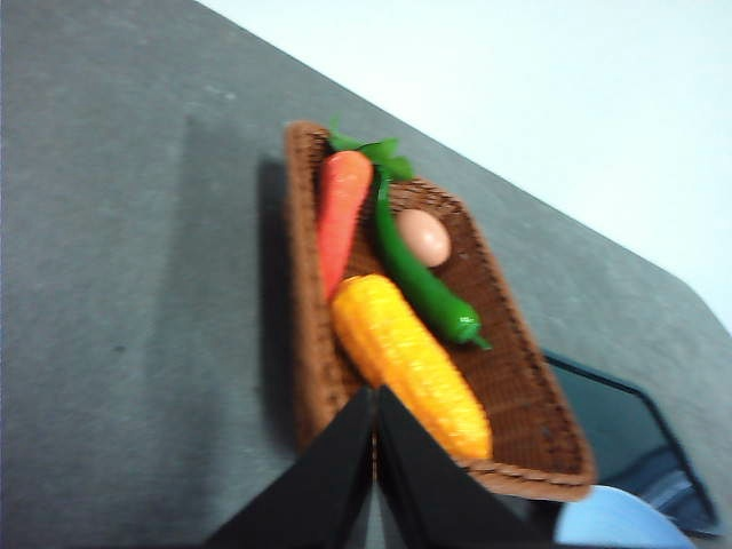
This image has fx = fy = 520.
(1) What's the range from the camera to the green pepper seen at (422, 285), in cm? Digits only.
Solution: 41.1
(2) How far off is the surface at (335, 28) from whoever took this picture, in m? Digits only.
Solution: 0.696
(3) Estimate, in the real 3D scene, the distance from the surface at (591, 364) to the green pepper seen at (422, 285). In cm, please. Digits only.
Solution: 27.6
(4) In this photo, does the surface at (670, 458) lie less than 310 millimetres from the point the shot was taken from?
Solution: no
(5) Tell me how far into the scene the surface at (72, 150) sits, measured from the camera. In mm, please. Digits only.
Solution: 346
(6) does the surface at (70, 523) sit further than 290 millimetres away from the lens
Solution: no
